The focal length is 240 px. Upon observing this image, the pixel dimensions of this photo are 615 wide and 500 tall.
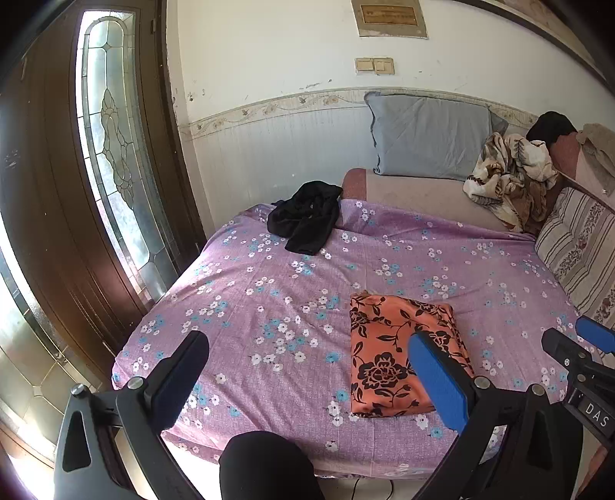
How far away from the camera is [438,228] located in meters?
0.749

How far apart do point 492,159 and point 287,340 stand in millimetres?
1002

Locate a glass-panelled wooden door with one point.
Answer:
(115,154)

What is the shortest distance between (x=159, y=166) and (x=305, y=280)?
0.942 meters

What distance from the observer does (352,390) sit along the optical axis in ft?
1.098

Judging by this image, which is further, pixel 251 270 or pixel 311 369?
pixel 251 270

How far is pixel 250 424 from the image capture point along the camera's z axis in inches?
12.99

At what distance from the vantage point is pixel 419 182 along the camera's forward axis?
810 millimetres

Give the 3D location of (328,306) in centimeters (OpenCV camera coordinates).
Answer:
(5.3, 10.1, 57.0)

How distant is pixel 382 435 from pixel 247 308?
436 millimetres

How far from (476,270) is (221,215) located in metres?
1.331

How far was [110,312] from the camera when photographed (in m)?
0.701

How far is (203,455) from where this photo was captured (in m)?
0.283

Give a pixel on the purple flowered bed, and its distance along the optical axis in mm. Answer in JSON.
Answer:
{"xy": [269, 292], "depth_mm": 636}

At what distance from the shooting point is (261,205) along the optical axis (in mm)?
1099

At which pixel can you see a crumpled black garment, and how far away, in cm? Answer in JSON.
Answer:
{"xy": [308, 215], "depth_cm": 87.8}

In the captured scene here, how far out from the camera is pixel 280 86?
34.37 inches

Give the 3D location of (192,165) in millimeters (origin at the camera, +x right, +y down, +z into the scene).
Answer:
(-651, -566, 1151)

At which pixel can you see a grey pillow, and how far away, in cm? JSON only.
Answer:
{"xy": [431, 139], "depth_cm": 75.6}

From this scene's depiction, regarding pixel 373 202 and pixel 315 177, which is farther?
pixel 315 177

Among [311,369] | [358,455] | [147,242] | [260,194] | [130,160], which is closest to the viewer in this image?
[358,455]
